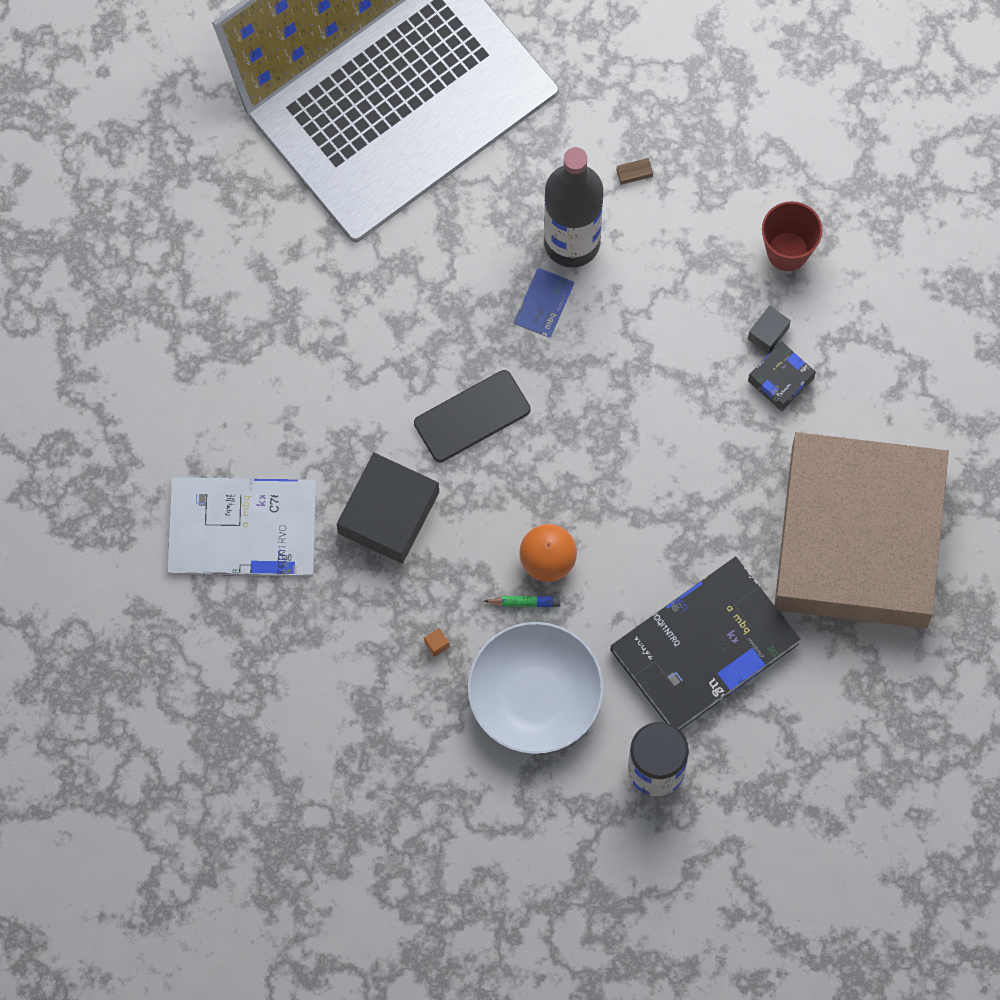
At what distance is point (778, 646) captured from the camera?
4.960m

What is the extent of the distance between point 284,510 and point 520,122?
0.628m

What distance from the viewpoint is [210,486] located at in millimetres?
5043

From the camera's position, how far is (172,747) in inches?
195.00

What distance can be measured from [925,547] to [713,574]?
0.276 m

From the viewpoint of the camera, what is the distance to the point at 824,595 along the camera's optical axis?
16.187 ft

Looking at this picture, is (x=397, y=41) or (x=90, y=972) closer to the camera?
(x=90, y=972)

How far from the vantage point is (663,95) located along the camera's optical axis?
5206mm

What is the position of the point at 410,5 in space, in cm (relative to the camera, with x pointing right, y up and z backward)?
(-12.2, 67.3, -523.2)

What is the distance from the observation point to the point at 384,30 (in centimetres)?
522.2

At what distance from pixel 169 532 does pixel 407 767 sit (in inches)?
17.49

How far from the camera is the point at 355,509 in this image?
4.992 meters

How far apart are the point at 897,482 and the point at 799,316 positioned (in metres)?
0.286

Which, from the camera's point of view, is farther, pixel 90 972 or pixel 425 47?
pixel 425 47

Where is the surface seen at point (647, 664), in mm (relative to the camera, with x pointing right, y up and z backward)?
(190, -212, -4954)

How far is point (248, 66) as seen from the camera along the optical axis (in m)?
5.108
